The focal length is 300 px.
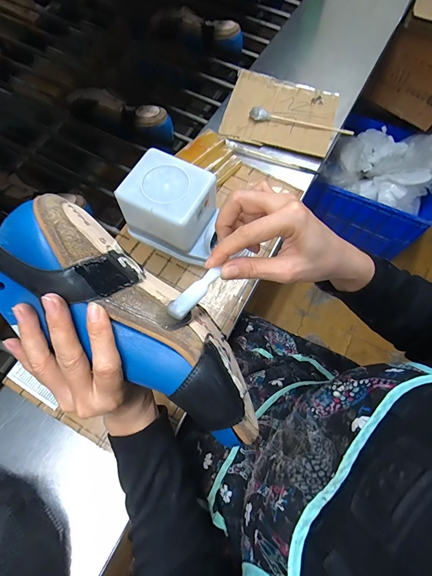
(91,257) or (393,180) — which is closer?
(91,257)

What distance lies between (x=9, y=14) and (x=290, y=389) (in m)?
1.152

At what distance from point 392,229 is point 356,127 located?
47.4 centimetres

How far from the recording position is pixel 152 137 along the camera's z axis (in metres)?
0.617

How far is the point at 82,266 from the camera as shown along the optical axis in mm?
203

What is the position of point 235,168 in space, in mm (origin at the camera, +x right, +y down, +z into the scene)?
(34, -212, 538)

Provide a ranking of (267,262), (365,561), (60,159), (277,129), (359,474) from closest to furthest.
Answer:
(365,561) → (359,474) → (267,262) → (277,129) → (60,159)

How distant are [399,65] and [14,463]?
1.466 m

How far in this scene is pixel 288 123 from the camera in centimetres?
59.3

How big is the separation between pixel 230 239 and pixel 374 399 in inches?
6.57

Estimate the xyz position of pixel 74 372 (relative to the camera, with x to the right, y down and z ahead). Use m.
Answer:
(-0.099, 0.059, 0.212)

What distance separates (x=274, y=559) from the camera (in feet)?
0.637

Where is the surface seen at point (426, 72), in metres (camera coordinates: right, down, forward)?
(0.692, -0.708, 1.000)

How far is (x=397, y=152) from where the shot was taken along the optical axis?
3.873ft

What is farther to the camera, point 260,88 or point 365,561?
point 260,88

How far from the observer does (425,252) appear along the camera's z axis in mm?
1569

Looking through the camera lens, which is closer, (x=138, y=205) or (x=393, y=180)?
(x=138, y=205)

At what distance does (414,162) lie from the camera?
114.1 cm

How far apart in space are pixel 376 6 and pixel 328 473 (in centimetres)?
113.6

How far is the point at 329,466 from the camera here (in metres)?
0.220

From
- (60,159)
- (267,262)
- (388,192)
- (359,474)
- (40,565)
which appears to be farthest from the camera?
(388,192)

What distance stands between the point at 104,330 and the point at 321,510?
0.180 m

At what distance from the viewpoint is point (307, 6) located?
0.829m
